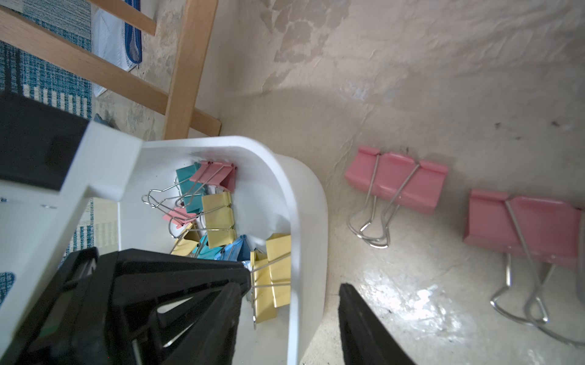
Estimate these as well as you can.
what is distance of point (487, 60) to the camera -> Roughly 10.8 cm
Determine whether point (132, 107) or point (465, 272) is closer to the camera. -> Point (465, 272)
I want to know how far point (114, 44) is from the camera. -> Roughly 38.3 cm
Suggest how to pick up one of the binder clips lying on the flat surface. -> Grip it gently across its colored body or by its wire handles, keeping it from springing open or slipping.
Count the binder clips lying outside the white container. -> There are two binder clips outside the container.
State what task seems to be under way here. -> Collecting binder clips into a container
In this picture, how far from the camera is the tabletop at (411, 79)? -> Roughly 12.7 cm
